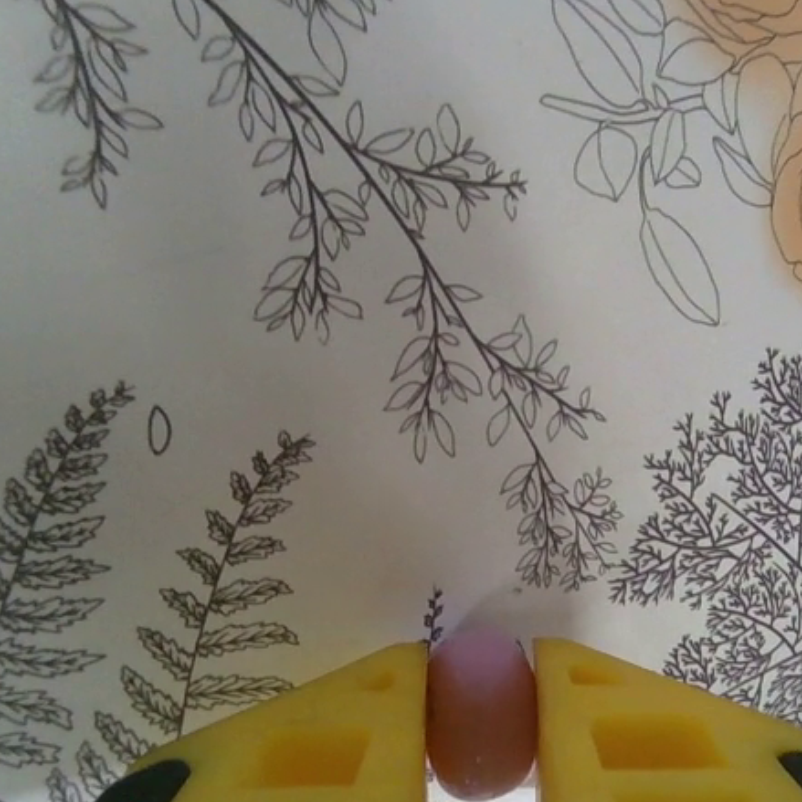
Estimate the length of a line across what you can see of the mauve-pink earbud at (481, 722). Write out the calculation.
True span ≈ 2.1 cm
Edges: (481, 629), (481, 799)
Span in the image = 799 - 629 = 170 px
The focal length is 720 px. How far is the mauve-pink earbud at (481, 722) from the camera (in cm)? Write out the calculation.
Depth = focal length · true span / span in the image = 720 · 2.1 / 170 = 8.9 cm
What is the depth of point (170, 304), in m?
0.07
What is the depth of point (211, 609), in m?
0.08
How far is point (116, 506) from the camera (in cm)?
7.6
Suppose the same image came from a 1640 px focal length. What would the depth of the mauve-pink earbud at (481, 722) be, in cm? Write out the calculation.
Depth = focal length · true span / span in the image = 1640 · 2.1 / 170 = 20.3 cm
